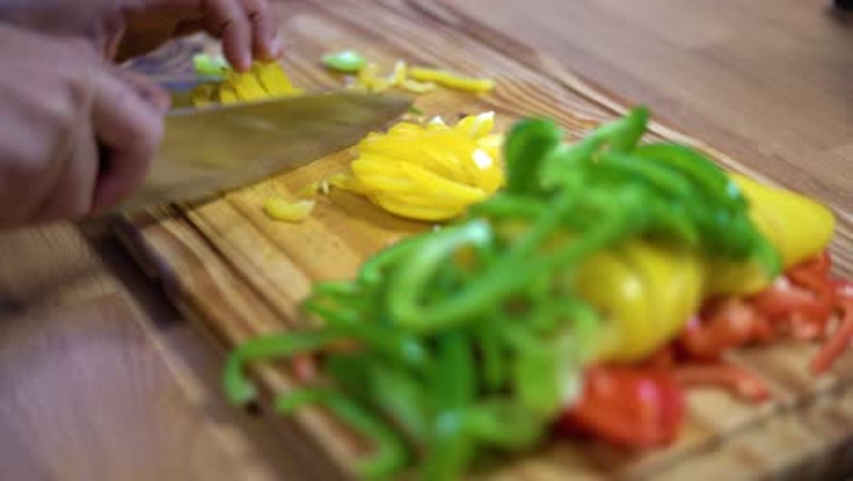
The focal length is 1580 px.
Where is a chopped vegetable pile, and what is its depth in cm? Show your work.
Pixel: (241, 82)
Edges: (194, 90), (301, 90)
Size in pixels = 301 - 194 = 107 px
Actual size ≈ 6.4 cm
Depth = focal length · actual size / size in pixels = 1580 · 6.4 / 107 = 94.5 cm
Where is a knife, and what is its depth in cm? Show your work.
Pixel: (254, 143)
Edges: (115, 208), (407, 99)
Size in pixels = √((407 - 115)² + (208 - 99)²) = 312 px
Actual size ≈ 16.7 cm
Depth = focal length · actual size / size in pixels = 1580 · 16.7 / 312 = 84.6 cm
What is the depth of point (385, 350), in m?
0.686
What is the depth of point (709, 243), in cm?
71.5
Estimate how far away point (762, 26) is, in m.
1.142
